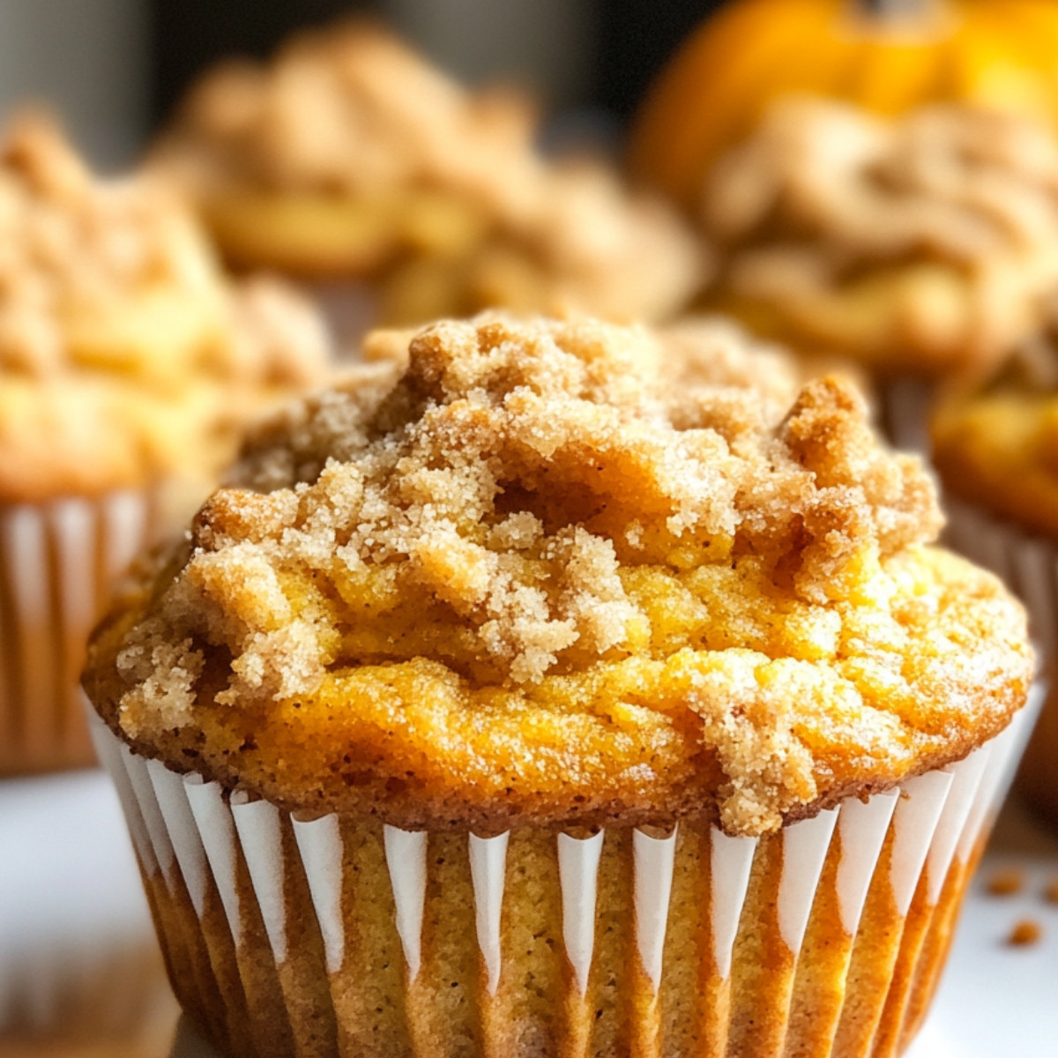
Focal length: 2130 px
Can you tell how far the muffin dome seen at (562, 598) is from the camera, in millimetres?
approximately 160 mm
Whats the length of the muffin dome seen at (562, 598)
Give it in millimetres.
approximately 69 mm
